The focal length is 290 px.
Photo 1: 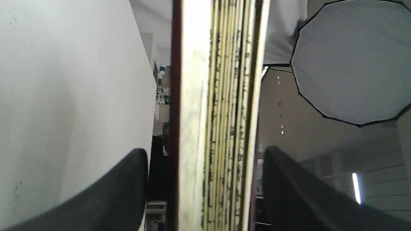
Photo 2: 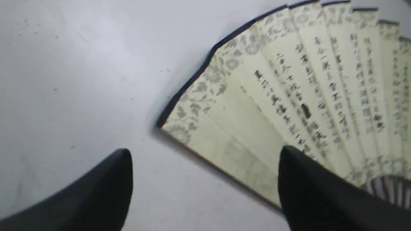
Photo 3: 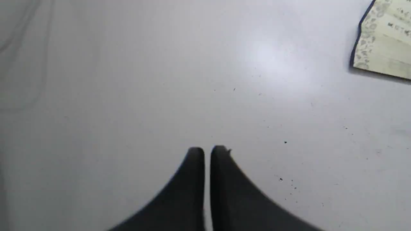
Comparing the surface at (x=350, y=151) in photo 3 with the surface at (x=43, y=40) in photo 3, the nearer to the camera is the surface at (x=350, y=151) in photo 3.
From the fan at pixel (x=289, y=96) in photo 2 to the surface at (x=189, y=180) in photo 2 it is 0.12 m.
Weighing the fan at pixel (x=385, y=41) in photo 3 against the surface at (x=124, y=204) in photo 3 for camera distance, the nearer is the surface at (x=124, y=204) in photo 3.
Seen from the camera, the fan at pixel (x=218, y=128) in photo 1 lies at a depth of 0.12 m.
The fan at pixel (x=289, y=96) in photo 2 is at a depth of 0.26 m.
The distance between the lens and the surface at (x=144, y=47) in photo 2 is 0.20 m.
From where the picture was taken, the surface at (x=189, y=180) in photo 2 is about 0.20 m away.
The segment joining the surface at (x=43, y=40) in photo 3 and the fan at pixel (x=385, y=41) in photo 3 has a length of 0.53 m.
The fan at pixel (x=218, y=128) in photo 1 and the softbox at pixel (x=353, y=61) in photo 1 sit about 2.26 m from each other.
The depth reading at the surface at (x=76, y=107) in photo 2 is 0.17 m.
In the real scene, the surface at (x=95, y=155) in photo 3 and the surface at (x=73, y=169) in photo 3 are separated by 0.03 m, point to point.
